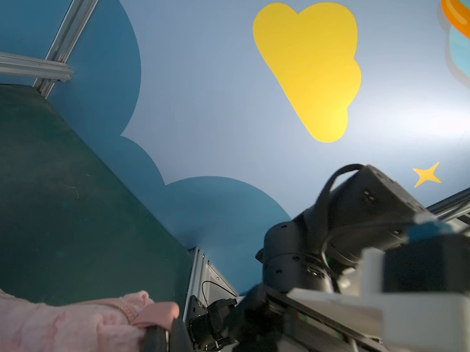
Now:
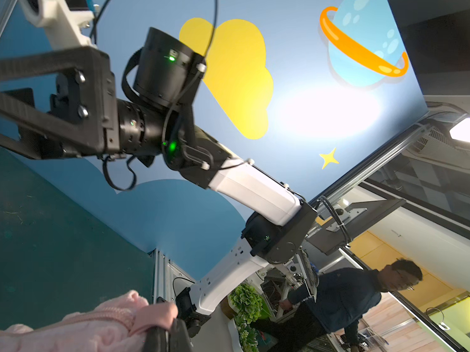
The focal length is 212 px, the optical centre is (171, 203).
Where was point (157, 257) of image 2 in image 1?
[196, 255]
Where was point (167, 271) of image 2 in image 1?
[204, 271]
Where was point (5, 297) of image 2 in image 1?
[55, 260]
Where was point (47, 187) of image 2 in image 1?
[103, 169]
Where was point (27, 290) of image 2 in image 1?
[74, 258]
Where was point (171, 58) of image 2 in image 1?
moved
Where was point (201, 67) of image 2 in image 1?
moved
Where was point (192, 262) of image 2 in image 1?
[232, 269]
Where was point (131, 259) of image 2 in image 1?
[171, 252]
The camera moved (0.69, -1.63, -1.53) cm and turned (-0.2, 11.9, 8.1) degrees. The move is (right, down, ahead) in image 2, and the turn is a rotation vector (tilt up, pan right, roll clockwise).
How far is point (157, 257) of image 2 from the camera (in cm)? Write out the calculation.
Same point in image 1: (196, 255)
Lens distortion: small
Without the rotation = (196, 255) rotated by (0.2, -11.9, -8.1) degrees = (159, 253)
Parallax in y = 253 - 257 = -4 px, too small to triangulate
Depth by eye ≈ 76.9 cm
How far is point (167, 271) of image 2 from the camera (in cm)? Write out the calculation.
Same point in image 1: (204, 271)
Lens distortion: small, but non-square pixels can throw off triangulation
Depth by eye ≈ 75.6 cm
